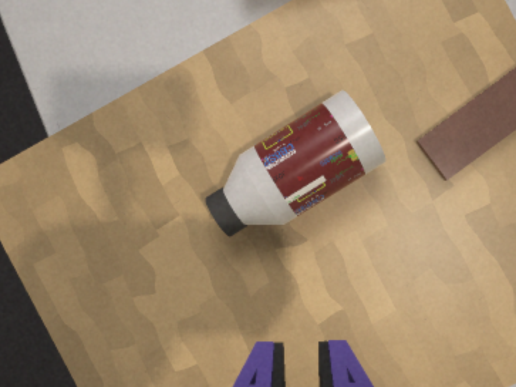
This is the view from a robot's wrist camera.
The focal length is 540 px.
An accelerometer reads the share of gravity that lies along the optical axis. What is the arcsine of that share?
83°

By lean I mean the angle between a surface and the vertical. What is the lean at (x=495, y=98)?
90°

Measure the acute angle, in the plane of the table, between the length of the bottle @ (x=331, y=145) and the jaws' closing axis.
30°

